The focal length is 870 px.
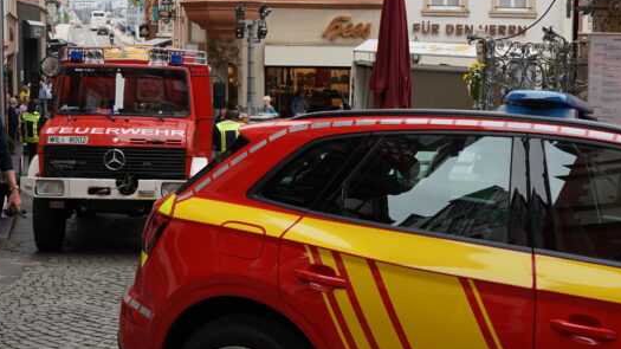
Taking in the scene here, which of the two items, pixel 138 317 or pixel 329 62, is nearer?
pixel 138 317

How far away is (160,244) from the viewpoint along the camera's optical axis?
4179 mm

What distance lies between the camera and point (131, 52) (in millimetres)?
11022

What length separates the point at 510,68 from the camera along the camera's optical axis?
12813mm

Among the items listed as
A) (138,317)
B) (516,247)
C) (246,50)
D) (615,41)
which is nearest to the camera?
(516,247)

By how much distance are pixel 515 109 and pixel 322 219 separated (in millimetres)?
1946

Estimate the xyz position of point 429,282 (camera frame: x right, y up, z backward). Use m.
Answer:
(0.47, -0.42, -3.45)

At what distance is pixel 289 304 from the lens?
12.1ft

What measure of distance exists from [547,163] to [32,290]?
5.79 m

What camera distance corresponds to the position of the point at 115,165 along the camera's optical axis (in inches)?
384

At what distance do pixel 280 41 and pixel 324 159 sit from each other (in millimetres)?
23487

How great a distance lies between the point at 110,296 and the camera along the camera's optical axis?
7.77m

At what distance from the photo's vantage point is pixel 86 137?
979 centimetres

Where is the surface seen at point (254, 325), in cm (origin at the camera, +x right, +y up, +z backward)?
(-24, -65, -381)

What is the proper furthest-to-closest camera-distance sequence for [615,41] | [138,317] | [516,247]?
[615,41], [138,317], [516,247]

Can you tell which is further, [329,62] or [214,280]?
[329,62]

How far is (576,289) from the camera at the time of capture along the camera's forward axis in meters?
3.20

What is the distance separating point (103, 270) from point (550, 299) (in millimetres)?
6549

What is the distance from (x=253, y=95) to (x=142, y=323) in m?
22.0

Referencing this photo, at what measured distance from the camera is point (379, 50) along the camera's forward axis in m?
12.0

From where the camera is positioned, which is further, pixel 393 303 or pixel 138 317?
pixel 138 317

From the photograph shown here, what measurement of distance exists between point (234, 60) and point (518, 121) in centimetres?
2401

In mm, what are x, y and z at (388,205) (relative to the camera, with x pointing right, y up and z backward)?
(332, -130, -3712)
